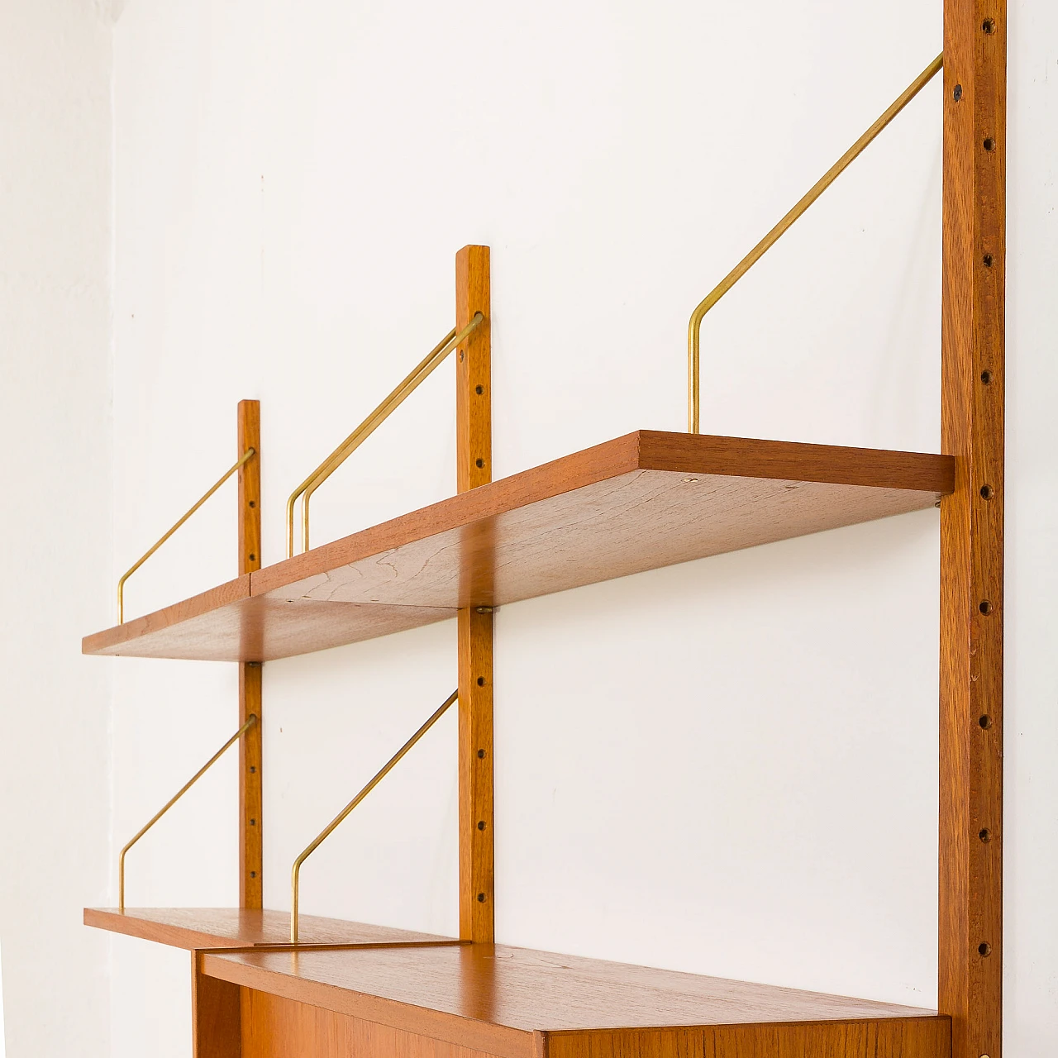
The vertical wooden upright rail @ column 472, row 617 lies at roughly 177.7 centimeters from the camera.
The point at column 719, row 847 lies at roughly 148.5 centimeters from the camera.
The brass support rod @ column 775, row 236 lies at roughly 131.3 centimeters from the camera.
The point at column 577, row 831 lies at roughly 164.8 centimeters from the camera.
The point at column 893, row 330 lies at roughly 136.5 centimeters from the camera.
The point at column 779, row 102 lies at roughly 147.7 centimeters from the camera.
